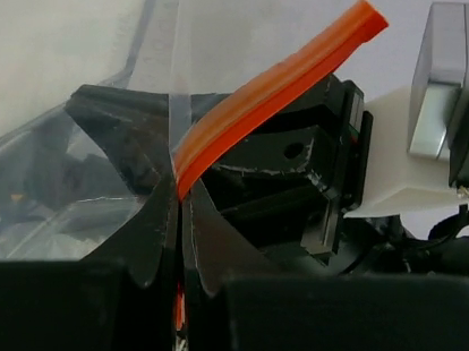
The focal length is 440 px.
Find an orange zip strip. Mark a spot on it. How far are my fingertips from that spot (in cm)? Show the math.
Where the fingertips would meet: at (179, 184), depth ≈ 14.9 cm
Orange zip strip: at (282, 84), depth ≈ 13.8 cm
Forward = object depth - fingertip depth = 13.8 - 14.9 = -1.1 cm
Right of the fingertips ≈ 3.2 cm
Down from the fingertips ≈ -3.3 cm
Distance = √(forward² + right² + down²) = √((-1.1)² + 3.2² + (-3.3)²) = 4.7 cm
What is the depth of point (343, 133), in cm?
17.1
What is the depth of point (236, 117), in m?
0.138
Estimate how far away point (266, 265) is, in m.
0.076
